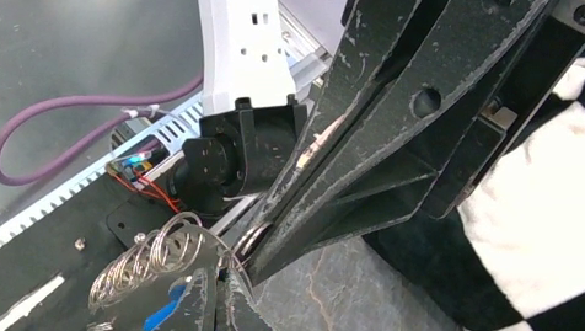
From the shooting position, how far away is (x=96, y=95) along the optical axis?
515mm

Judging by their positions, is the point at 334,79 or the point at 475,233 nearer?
the point at 334,79

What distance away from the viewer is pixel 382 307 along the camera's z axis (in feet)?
1.900

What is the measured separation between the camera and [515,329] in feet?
1.676

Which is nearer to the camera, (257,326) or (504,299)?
(257,326)

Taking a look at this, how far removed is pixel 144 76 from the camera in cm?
55.8

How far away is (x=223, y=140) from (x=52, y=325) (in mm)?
198

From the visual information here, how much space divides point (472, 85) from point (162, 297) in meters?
0.122

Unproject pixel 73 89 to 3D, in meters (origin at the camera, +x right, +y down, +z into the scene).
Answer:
(-0.214, -0.075, 0.503)

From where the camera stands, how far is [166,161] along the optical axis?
20.30 inches

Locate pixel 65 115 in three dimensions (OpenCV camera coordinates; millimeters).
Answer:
(-214, -48, 485)

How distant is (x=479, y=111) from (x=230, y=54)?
253 mm

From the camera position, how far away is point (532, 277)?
494mm

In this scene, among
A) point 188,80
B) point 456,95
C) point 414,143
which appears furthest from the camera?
point 188,80

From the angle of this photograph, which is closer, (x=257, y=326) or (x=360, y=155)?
(x=257, y=326)

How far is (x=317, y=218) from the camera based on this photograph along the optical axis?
0.594ft

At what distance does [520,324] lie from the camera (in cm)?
50.6

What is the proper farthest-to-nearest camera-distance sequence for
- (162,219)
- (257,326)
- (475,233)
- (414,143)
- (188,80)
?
1. (188,80)
2. (475,233)
3. (162,219)
4. (414,143)
5. (257,326)

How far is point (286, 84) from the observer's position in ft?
1.410

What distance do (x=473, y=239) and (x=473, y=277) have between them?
0.036 metres

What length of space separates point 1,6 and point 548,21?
1.653 ft

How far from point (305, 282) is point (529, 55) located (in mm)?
395

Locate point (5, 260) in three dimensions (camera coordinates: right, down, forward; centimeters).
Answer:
(-22.8, 7.4, 39.1)
